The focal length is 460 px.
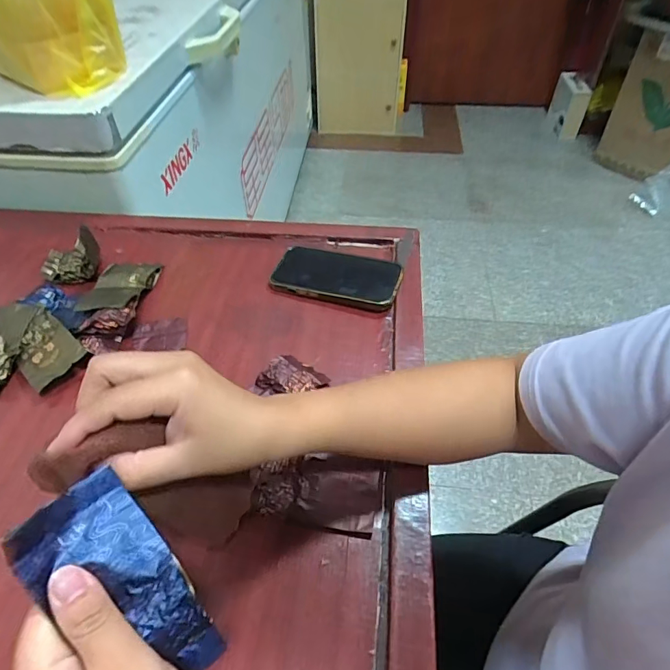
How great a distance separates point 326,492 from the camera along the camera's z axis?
0.374m

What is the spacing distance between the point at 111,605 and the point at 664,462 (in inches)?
12.31

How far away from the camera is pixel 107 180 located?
63.7 centimetres

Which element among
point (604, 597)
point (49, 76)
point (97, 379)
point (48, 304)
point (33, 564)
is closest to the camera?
point (33, 564)

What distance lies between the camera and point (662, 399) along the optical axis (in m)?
0.276

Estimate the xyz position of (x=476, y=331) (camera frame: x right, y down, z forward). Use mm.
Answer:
(471, -10, 1525)

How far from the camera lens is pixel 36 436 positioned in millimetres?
435

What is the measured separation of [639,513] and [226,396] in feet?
0.894

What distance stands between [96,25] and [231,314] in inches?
17.60

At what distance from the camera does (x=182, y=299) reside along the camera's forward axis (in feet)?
1.773

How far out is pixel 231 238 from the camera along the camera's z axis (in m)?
0.618

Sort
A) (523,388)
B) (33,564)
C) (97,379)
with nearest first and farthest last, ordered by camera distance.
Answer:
1. (33,564)
2. (97,379)
3. (523,388)

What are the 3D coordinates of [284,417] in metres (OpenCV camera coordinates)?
(-0.034, 0.055, 0.305)

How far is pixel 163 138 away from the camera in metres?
1.063

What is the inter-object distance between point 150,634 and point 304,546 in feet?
0.479

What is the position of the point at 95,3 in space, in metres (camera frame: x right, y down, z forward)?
(-0.315, -0.437, 0.603)

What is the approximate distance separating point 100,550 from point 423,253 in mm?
1685

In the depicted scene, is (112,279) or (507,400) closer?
(507,400)

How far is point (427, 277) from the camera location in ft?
5.562

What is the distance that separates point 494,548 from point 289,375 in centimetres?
36.8

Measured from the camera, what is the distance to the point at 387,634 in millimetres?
307

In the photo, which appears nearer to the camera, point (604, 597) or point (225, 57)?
point (604, 597)

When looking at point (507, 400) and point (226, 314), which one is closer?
point (507, 400)
